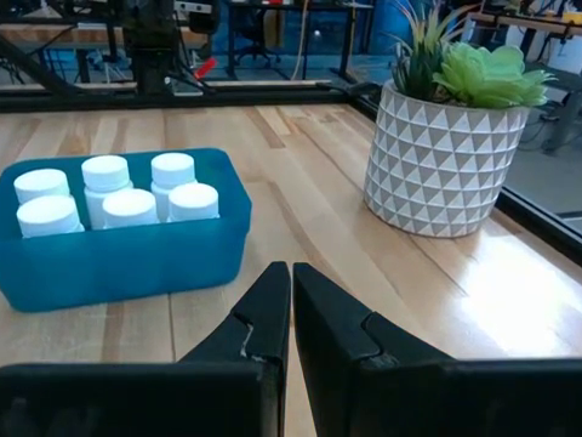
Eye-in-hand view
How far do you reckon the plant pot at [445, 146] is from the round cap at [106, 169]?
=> 28.4 cm
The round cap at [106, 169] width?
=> 3.4 cm
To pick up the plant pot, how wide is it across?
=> 12.2 cm
